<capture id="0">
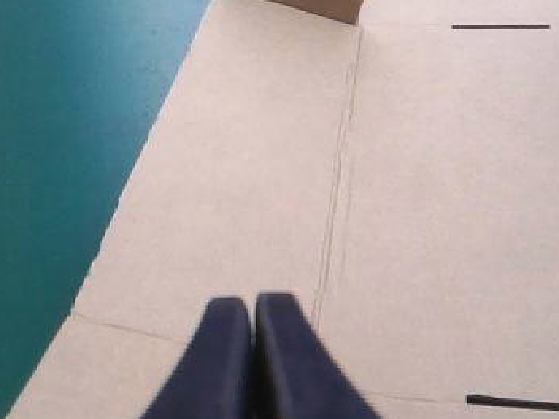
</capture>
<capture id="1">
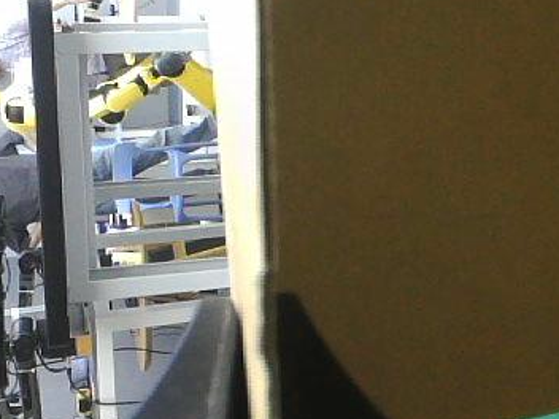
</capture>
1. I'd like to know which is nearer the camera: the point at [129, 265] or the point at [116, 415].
The point at [129, 265]
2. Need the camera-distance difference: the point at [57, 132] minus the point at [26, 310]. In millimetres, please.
About -388 millimetres
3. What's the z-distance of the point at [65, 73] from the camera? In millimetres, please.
About 1557 millimetres
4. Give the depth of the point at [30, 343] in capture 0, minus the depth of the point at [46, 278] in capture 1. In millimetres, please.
-1349 millimetres
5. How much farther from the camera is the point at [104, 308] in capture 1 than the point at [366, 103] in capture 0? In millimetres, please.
1442 millimetres
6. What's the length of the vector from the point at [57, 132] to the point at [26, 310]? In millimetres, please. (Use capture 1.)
About 592 millimetres
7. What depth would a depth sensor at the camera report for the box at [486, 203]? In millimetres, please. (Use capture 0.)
About 346 millimetres
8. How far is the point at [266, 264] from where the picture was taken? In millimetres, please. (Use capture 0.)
About 308 millimetres
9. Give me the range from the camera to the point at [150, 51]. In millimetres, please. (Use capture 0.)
About 503 millimetres
